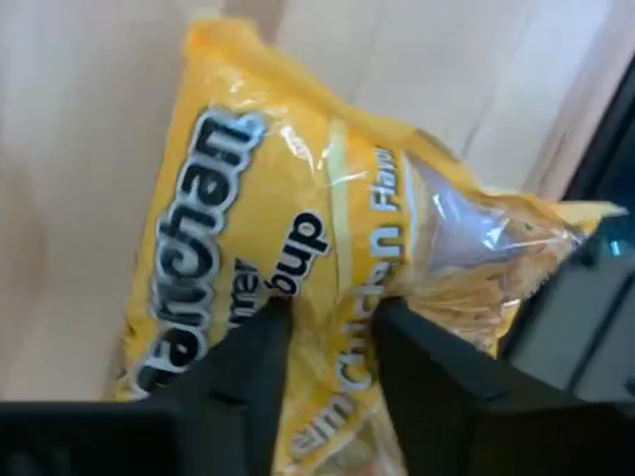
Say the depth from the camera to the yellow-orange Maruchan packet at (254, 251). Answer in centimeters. 8.6
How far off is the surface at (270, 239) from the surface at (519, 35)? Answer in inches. 3.0
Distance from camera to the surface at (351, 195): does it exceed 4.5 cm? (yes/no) Yes.
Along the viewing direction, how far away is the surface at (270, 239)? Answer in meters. 0.085
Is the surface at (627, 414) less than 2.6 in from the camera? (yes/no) Yes.
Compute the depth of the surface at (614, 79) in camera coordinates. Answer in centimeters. 11.7
